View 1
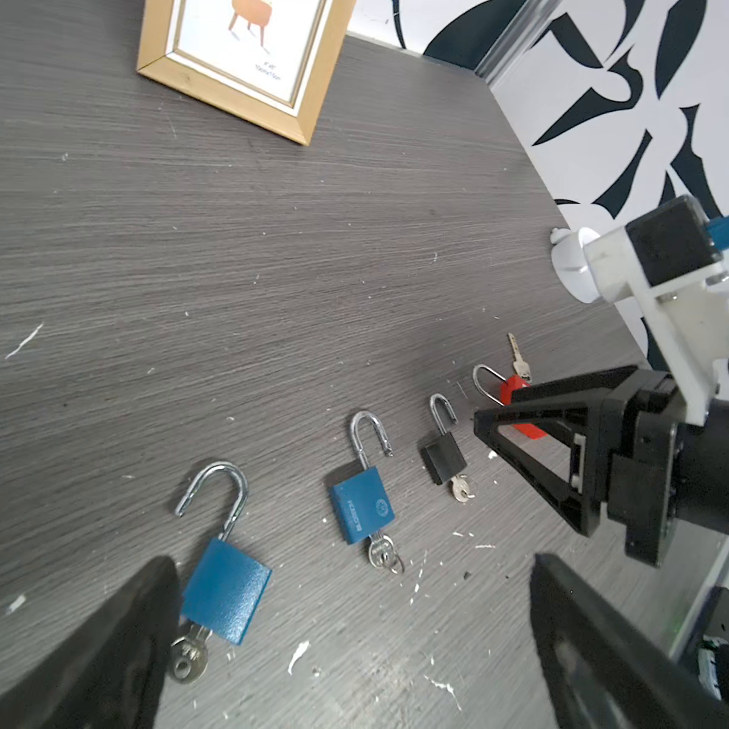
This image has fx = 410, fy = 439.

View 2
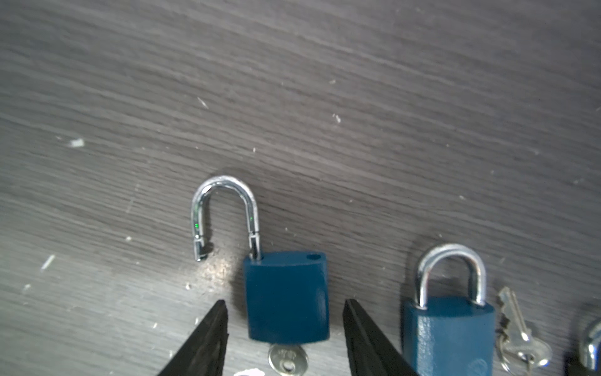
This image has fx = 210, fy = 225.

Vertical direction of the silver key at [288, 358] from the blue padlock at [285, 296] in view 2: down
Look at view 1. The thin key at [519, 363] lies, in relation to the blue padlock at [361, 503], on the right side of it in the image.
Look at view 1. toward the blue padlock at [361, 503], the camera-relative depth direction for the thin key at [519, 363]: closer
